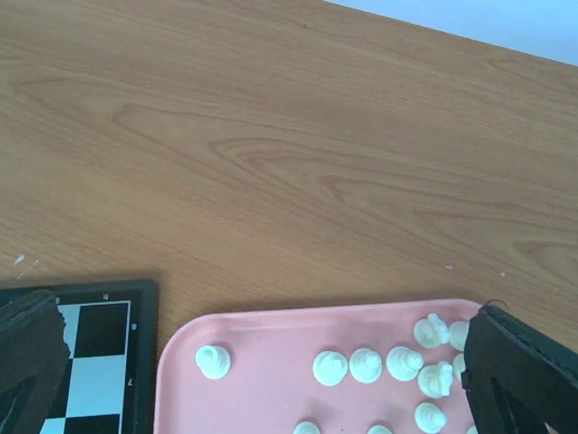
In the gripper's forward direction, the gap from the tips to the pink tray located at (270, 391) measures 102 millimeters.
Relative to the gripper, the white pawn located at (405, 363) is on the right.
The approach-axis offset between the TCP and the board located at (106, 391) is 93 millimeters.
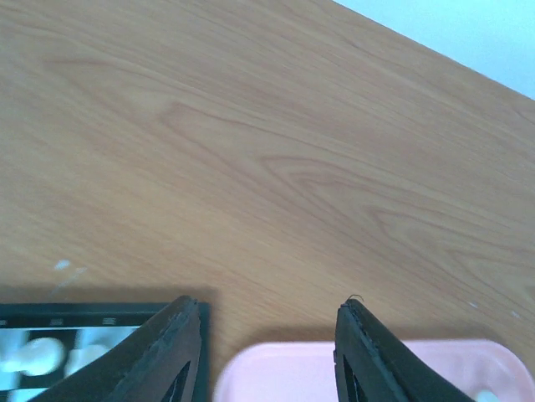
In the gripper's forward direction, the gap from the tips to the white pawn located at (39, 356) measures 52 millimeters.
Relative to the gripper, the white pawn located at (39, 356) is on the left.
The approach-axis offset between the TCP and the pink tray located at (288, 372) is 77 millimeters.
